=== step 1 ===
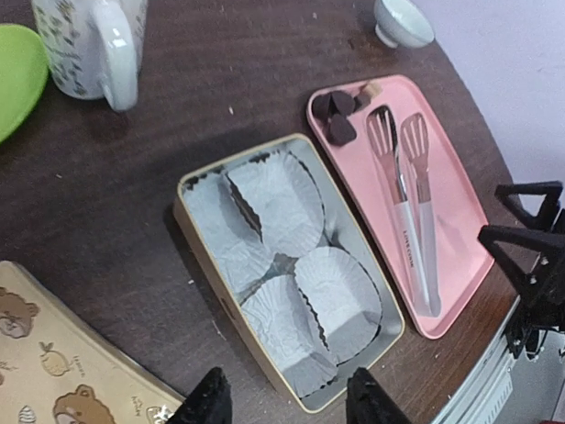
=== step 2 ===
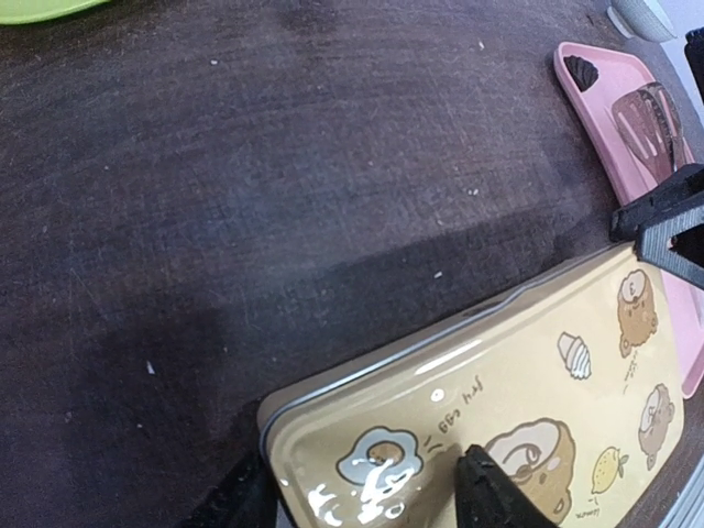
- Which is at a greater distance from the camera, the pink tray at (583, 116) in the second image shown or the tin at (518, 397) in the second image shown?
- The pink tray.
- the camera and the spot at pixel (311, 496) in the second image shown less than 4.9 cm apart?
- No.
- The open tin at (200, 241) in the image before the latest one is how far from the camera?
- Roughly 20.2 cm.
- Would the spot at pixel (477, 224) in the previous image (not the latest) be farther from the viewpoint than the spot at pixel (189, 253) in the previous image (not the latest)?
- Yes.
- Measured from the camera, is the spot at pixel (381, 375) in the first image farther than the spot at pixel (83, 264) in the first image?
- Yes.
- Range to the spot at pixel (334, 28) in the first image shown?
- Roughly 38.4 cm.
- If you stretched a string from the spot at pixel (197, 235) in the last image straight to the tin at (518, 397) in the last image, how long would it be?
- Roughly 12.2 cm.
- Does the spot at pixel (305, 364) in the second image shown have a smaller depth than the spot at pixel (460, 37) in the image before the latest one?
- Yes.
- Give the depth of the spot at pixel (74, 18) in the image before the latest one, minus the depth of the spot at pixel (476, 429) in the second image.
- 4.3 cm.
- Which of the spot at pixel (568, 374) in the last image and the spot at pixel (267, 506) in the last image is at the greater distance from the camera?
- The spot at pixel (568, 374) in the last image.
